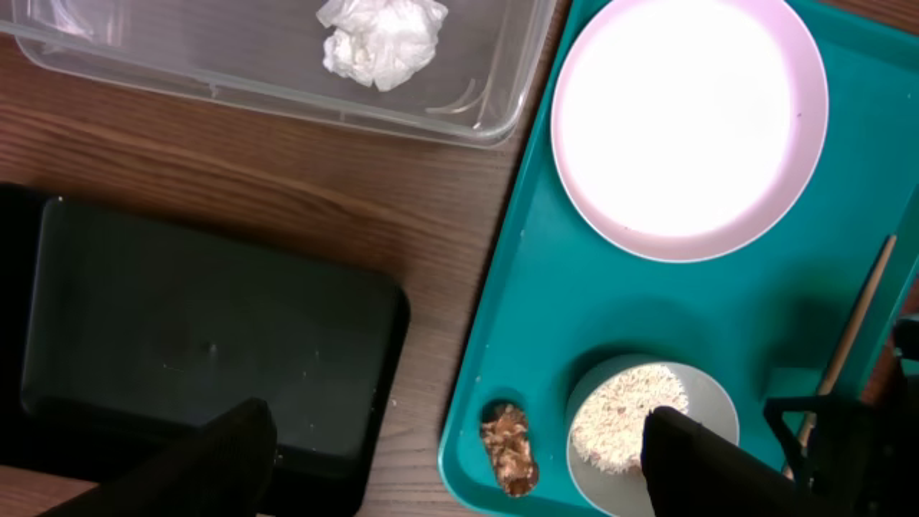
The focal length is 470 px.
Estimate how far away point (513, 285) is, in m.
0.342
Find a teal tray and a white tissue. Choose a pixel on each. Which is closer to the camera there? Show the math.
Teal tray: pixel (738, 315), depth ~ 35.4 cm
White tissue: pixel (381, 45), depth ~ 27.4 cm
Comparison: 27.4 < 35.4
Answer: white tissue
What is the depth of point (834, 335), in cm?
36.2
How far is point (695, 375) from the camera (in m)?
0.333
